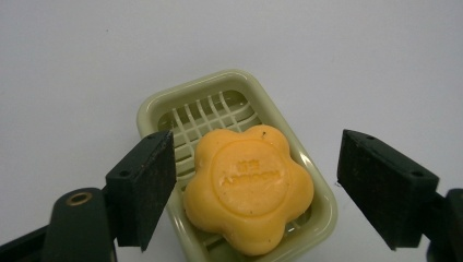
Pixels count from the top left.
**The orange flower-shaped soap seen at (249, 189) — depth (inches)?**
4.3 inches

**How about the orange flower-shaped soap seen at (249, 189), does it exceed 5.1 inches across? Write 1 for yes and 0 for no.**
0

**How far do you reckon the green soap dish seen at (221, 100) is from the orange flower-shaped soap seen at (249, 189) (inches)?**
3.3 inches

